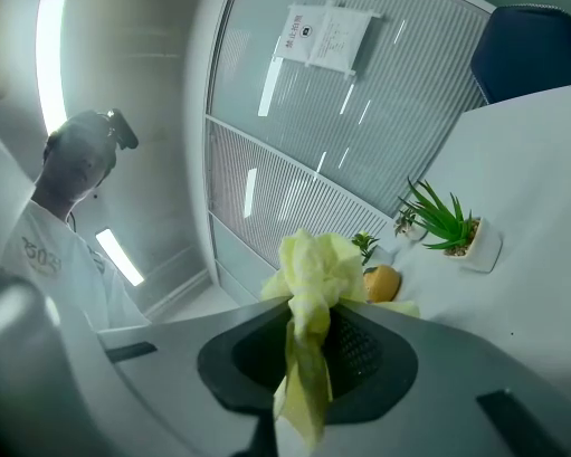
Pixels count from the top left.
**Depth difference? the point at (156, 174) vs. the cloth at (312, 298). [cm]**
193 cm

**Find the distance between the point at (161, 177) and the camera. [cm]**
209 cm

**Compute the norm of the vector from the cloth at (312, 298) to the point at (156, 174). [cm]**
275 cm

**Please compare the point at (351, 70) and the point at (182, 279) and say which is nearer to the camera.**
the point at (351, 70)

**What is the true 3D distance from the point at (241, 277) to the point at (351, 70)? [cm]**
258 cm

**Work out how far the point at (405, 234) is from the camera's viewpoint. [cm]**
33 cm

